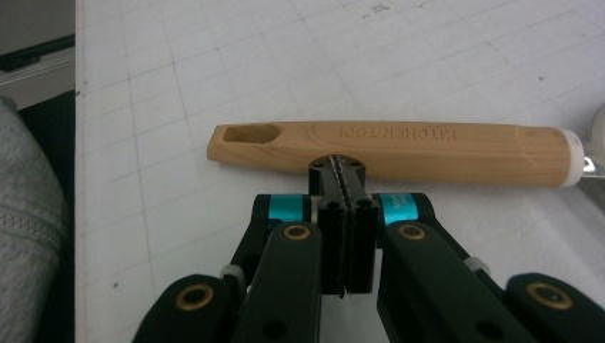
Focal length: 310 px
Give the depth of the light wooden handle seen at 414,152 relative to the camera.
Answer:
about 0.107 meters
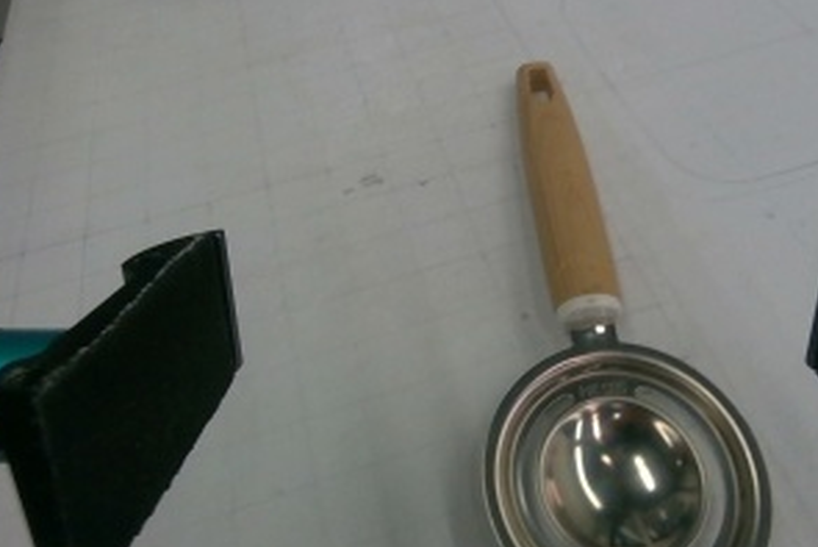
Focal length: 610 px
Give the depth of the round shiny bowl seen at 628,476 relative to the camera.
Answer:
about 0.160 meters
